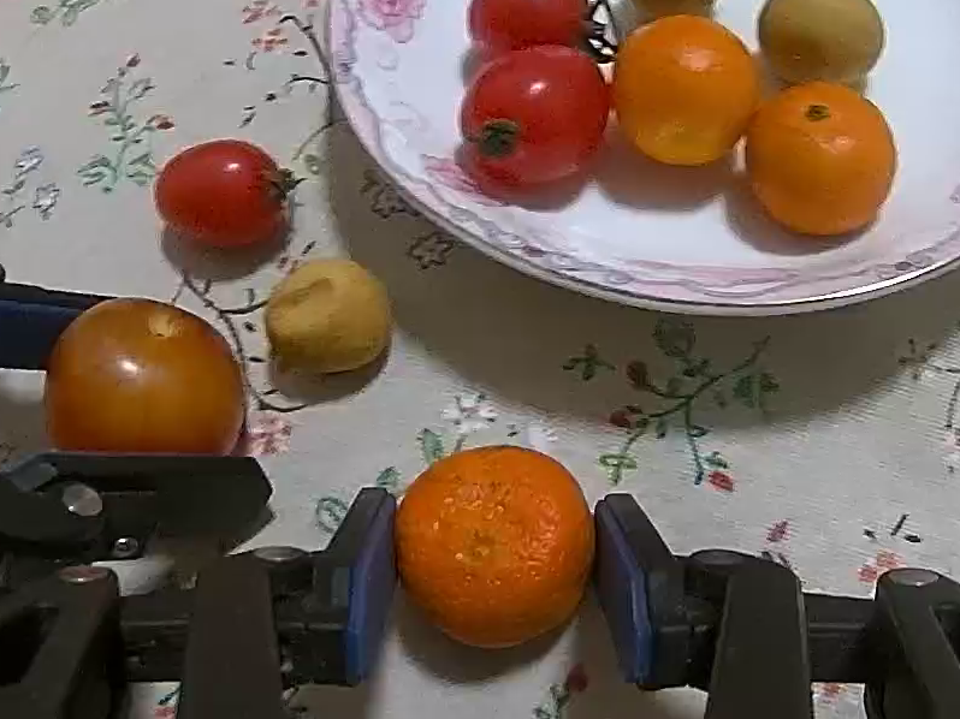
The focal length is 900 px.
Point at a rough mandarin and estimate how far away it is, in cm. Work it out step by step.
Location: (492, 544)
Edges: (495, 446), (495, 651)
Apparent size = 651 - 446 = 205 px
Real size ~ 3.1 cm
Distance = focal length * real size / apparent size = 900 * 3.1 / 205 = 13.6 cm
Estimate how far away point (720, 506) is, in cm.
16.4
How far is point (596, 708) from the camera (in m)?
0.152
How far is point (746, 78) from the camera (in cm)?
17.0
